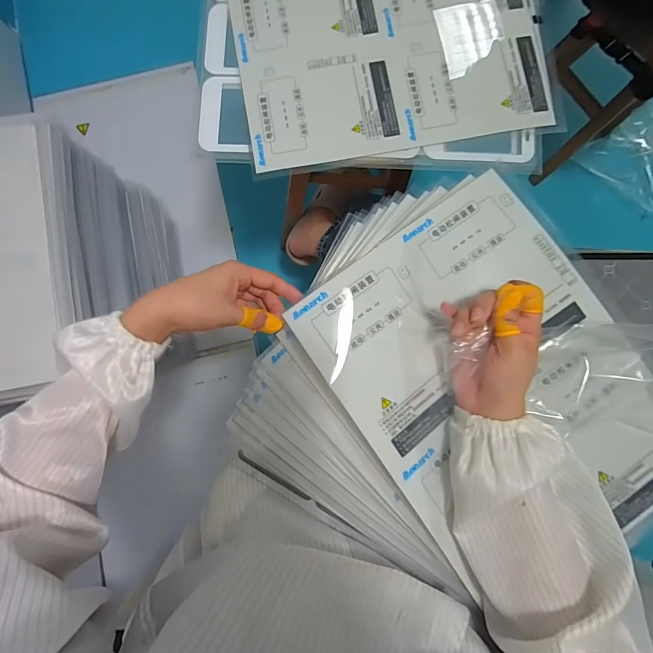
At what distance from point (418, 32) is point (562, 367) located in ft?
1.399

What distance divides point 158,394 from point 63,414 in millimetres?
759

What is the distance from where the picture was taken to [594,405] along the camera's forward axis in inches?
15.97

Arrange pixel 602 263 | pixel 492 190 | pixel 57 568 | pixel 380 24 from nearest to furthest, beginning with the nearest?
pixel 57 568
pixel 492 190
pixel 380 24
pixel 602 263

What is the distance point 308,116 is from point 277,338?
27.2 cm

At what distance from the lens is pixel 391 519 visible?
40.3 cm

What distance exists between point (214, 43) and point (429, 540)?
61.5cm

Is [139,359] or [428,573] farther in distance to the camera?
[428,573]

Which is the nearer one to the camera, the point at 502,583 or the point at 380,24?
the point at 502,583

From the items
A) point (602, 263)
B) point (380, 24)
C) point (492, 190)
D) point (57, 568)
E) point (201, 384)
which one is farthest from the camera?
point (201, 384)

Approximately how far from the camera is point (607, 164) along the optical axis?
3.571ft

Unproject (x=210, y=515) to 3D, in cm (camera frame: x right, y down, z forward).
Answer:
(-12.3, 19.4, 40.9)

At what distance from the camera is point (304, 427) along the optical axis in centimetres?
41.8

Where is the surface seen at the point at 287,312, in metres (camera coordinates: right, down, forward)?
(-0.041, -0.016, 0.376)

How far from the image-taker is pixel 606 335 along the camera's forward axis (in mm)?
394

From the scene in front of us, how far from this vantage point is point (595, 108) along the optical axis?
33.24 inches

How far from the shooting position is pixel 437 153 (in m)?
0.447

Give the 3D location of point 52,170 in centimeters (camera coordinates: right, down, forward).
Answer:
(-41.1, -23.4, 51.9)

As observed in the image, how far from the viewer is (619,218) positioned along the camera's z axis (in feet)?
3.674

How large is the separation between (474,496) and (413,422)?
76 millimetres

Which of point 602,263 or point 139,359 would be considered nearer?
point 139,359

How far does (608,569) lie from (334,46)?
589 millimetres

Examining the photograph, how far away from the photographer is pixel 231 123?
0.437m
